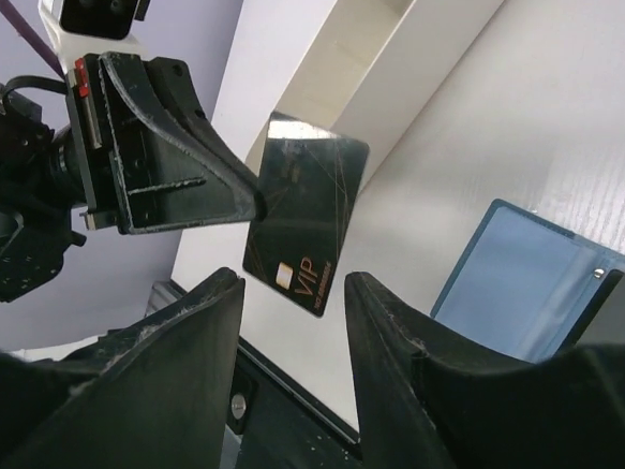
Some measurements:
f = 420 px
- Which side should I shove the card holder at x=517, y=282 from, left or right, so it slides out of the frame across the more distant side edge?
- right
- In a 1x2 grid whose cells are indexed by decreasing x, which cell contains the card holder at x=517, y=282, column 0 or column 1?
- column 0
